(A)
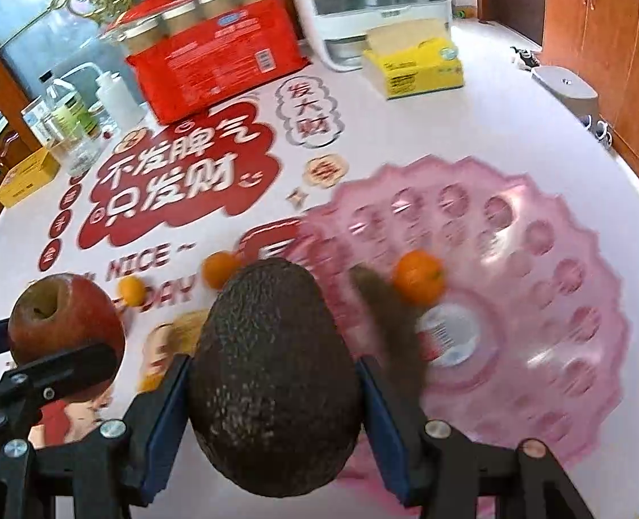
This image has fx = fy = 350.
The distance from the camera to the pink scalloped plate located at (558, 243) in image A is 24.1 centimetres.
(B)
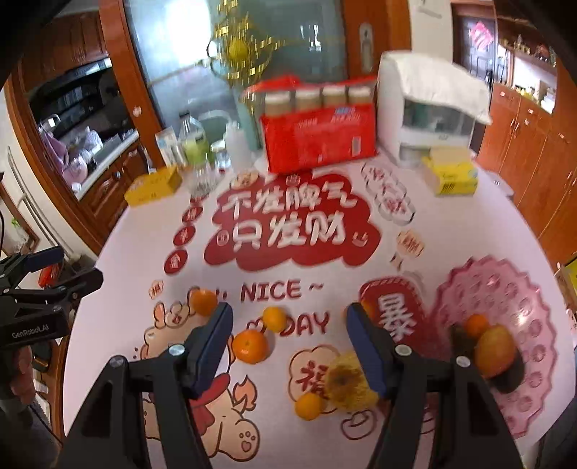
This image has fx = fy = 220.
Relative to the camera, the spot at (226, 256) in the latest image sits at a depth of 37.7 centimetres.
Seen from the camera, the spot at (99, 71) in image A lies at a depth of 48.4 centimetres.
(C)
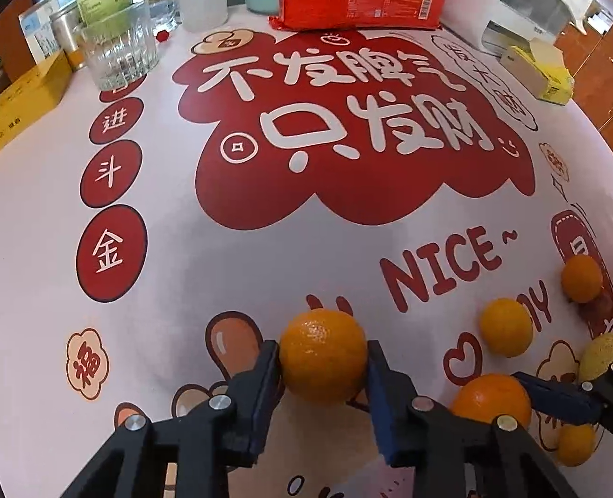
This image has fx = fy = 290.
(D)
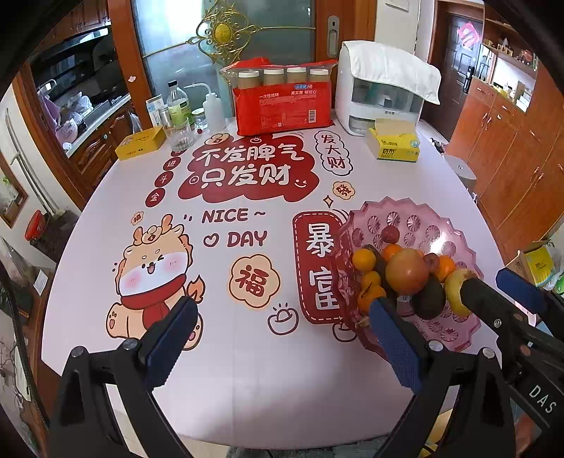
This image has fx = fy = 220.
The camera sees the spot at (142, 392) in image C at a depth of 11.4 centimetres.
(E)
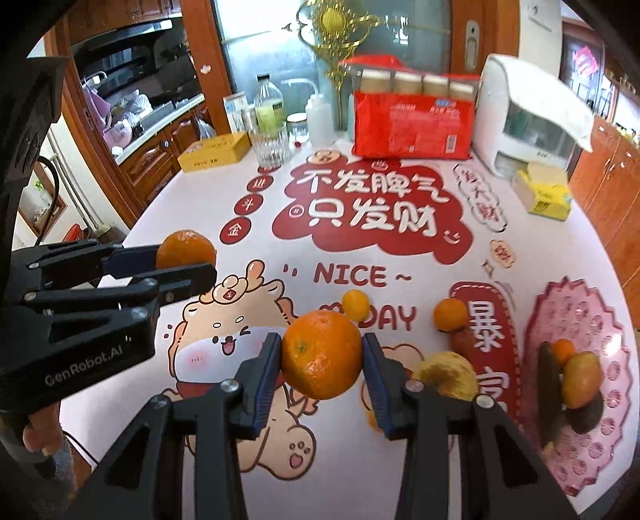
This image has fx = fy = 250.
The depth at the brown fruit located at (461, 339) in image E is 22.0 centimetres.
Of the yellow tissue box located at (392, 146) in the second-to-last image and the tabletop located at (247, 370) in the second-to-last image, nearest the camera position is the tabletop.
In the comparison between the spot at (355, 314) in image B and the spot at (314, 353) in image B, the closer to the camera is the spot at (355, 314) in image B.
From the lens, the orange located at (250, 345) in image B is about 24.3 centimetres away.
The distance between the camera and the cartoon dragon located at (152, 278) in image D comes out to 33.5 centimetres.
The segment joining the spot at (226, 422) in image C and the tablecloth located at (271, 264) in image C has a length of 9.1 centimetres.
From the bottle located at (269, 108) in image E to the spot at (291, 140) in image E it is 10.6 centimetres.
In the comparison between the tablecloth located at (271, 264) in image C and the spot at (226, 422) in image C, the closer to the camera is the spot at (226, 422) in image C.
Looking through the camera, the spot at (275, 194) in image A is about 39.1 centimetres away.
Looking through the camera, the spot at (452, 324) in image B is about 20.7 centimetres away.
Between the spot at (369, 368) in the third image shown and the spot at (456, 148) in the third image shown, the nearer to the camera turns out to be the spot at (369, 368) in the third image shown.
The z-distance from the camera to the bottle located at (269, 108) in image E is 46.8 centimetres.
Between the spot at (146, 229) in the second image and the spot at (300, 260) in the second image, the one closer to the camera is the spot at (300, 260) in the second image.
